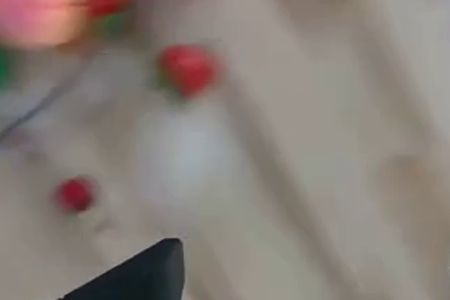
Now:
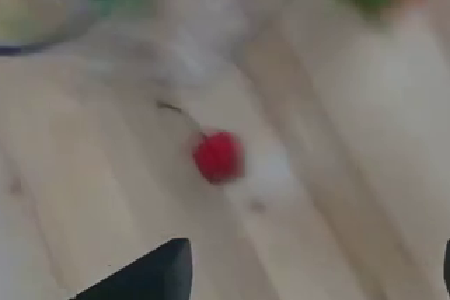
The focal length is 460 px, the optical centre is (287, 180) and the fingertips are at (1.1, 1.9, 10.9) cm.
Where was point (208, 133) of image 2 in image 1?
[71, 176]
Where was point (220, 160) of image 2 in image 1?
[81, 196]
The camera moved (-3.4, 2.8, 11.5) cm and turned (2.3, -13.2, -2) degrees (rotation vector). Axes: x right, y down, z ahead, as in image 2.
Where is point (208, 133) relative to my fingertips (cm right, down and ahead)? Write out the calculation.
Same point in image 1: (71, 176)
Lens distortion: small
Corrected for the turn = (71, 176) rotated by (-2.3, 13.2, 2) degrees = (190, 189)
Parallax in y = 189 − 133 = 56 px
Pixels from centre = 189 − 180 = 9 px
Depth = (focal length × move down − pixels from centre × move ahead) / parallax = (460 × 2.8 − 9 × 11.5) / 56 = (1288 − 103.5) / 56 = 1184.5 / 56 = 21.2 cm
Right of the camera = (x − centre x) × depth / focal length = (208 − 287) × 21.2 / 460 = -3.6 cm
Down from the camera = (y − centre y) × depth / focal length = (133 − 180) × 21.2 / 460 = -2.2 cm
Offset = (right, down, depth) − fingertips = (-3.6, -2.2, 21.2) − (1.1, 1.9, 10.9) = (-4.7, -4.1, 10.3) cm
Is that point where the fingertips would close? no
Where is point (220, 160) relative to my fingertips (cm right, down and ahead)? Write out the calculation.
Same point in image 1: (81, 196)
Lens distortion: small
Corrected for the turn = (81, 196) rotated by (-2.3, 13.2, 2) degrees = (197, 208)
Parallax in y = 208 − 160 = 48 px
Pixels from centre = 208 − 180 = 28 px
Depth = (focal length × move down − pixels from centre × move ahead) / parallax = (460 × 2.8 − 28 × 11.5) / 48 = (1288 − 322) / 48 = 966 / 48 = 20.1 cm
Right of the camera = (x − centre x) × depth / focal length = (220 − 287) × 20.1 / 460 = -2.9 cm
Down from the camera = (y − centre y) × depth / focal length = (160 − 180) × 20.1 / 460 = -0.9 cm
Offset = (right, down, depth) − fingertips = (-2.9, -0.9, 20.1) − (1.1, 1.9, 10.9) = (-4.0, -2.8, 9.2) cm
Is that point where the fingertips would close? no
